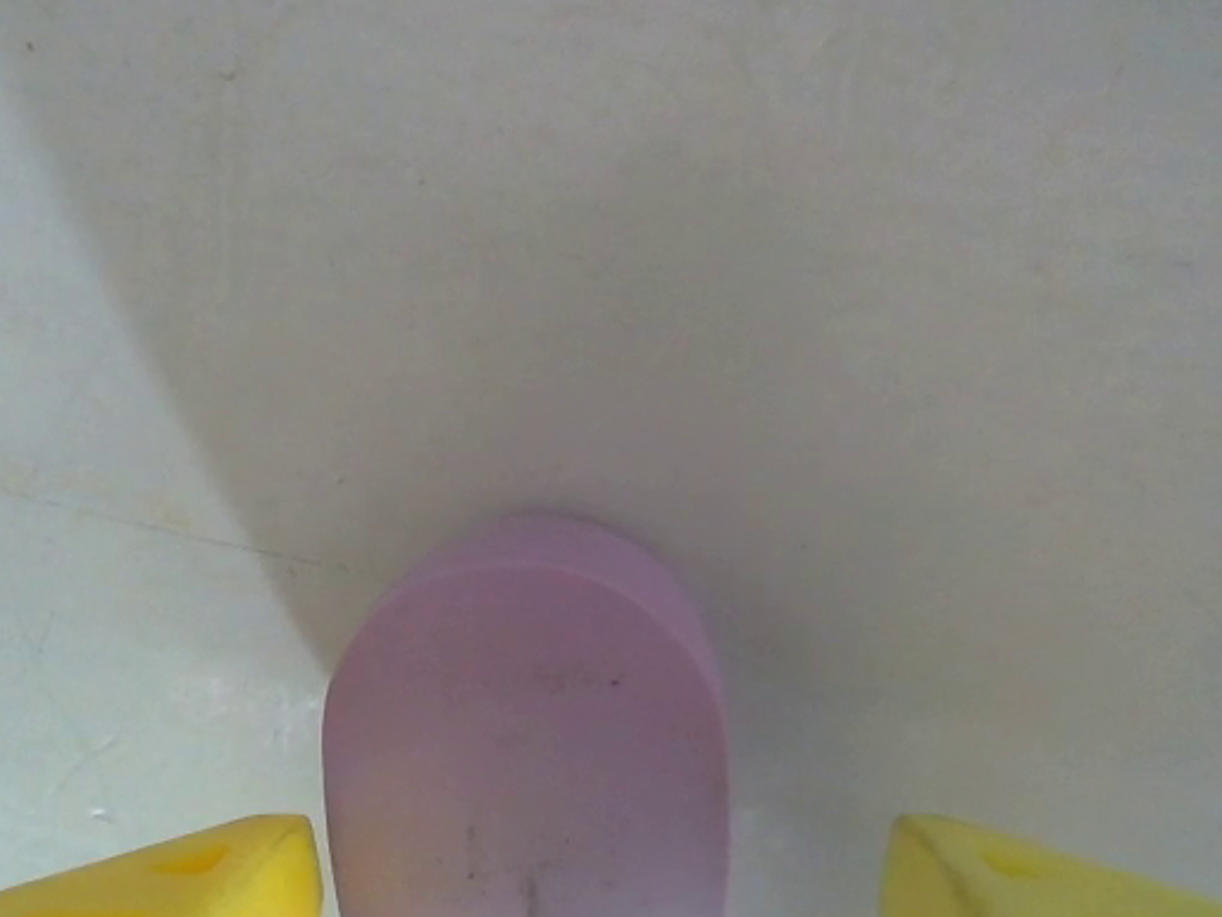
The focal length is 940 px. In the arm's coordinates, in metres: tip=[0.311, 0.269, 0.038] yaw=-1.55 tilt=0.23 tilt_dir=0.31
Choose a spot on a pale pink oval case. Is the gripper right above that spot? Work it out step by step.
Pale pink oval case: at (527, 708)
Where the gripper would land: (602, 863)
Gap right in the image ≈ -0.007 m
Gap up in the image ≈ 0.018 m
Image right, in the arm's axes = (cos(yaw), sin(yaw)) = (cos(-1.55), sin(-1.55)) = (0.021, -1.000)
Image up, in the arm's axes = (-sin(yaw), cos(yaw)) = (1.000, 0.021)
Move = gap right × image right + gap up × image up = -0.007 × (0.021, -1.000) + 0.018 × (1.000, 0.021) = (0.018, 0.007) m
New position = tip + move = (0.311, 0.269) + (0.018, 0.007) = (0.329, 0.276) m
Distance to move = √(0.018² + 0.007²) = 0.019 m
Lined up (within 0.02 m)? 0.019 < 0.02, so yes
